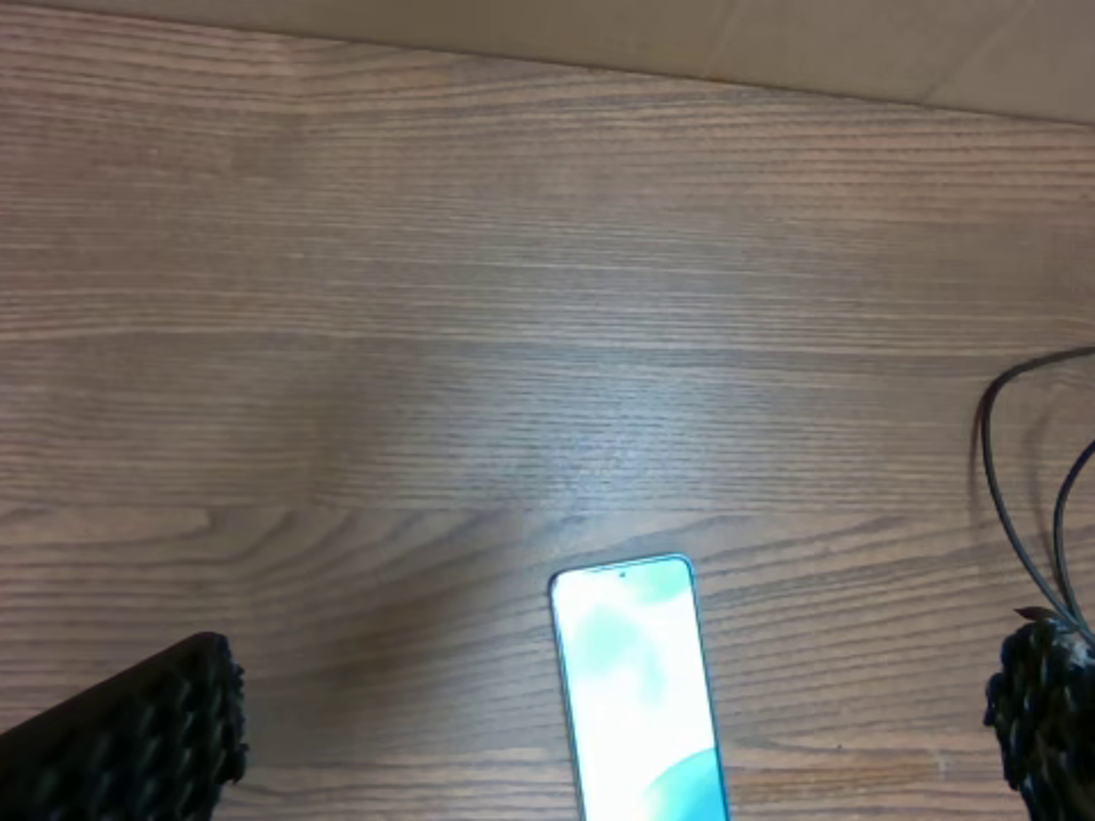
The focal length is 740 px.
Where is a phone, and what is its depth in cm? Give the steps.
Position in the image: (628, 635)
Edges: (567, 706), (707, 686)
Size in the image = √((707 − 567)² + (706 − 686)²) = 141 px
Real size ≈ 7.4 cm
Depth = focal length × real size ÷ size in the image = 740 × 7.4 ÷ 141 = 38.8 cm
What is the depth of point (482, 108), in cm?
41.4
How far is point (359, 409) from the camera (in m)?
0.383
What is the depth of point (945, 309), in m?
0.451
